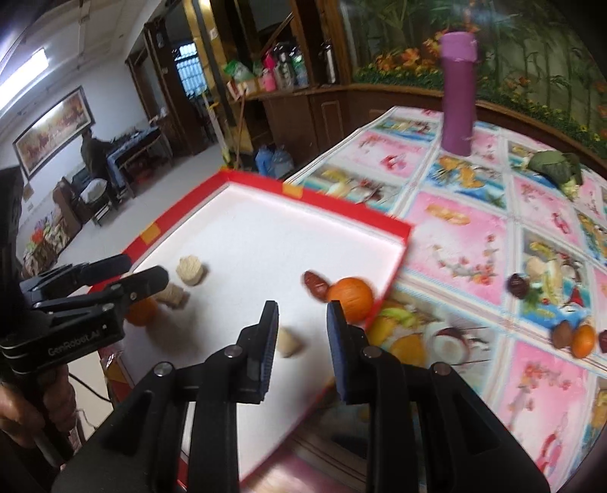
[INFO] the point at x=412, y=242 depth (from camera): 8 inches
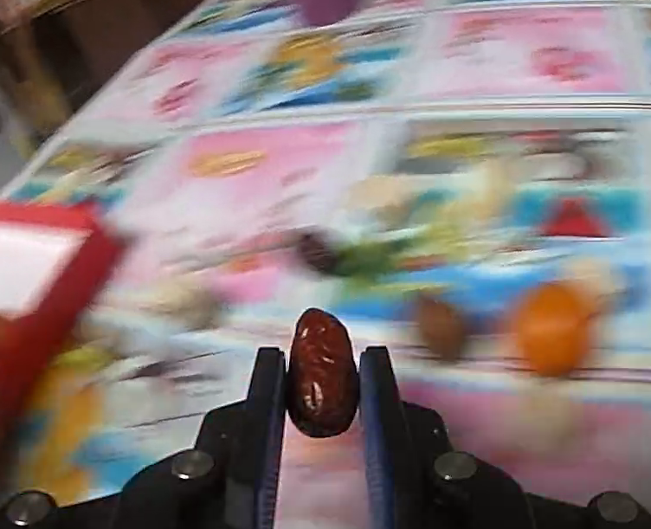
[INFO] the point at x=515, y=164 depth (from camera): 9 inches
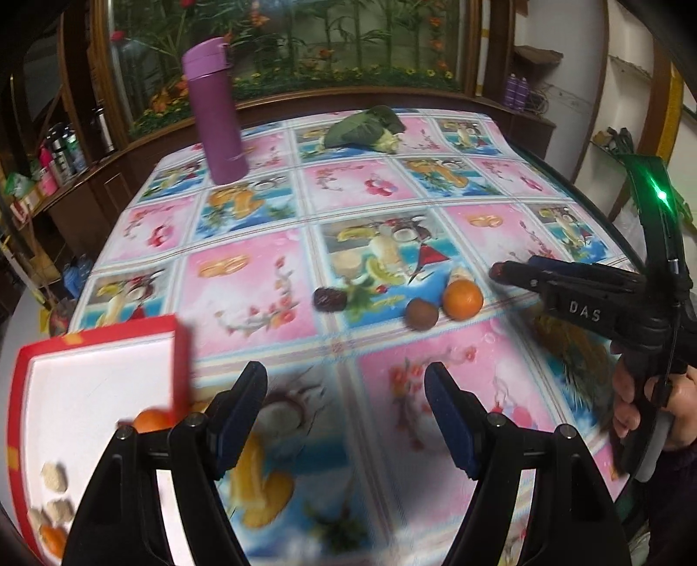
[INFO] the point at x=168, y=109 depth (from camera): 32 inches
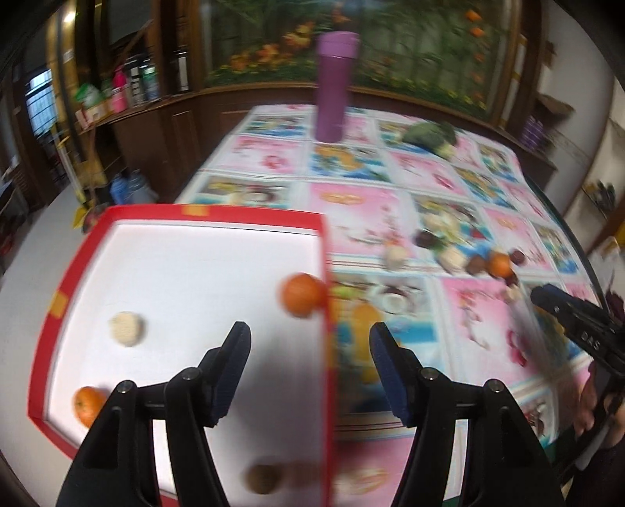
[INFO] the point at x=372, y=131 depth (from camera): 19 inches
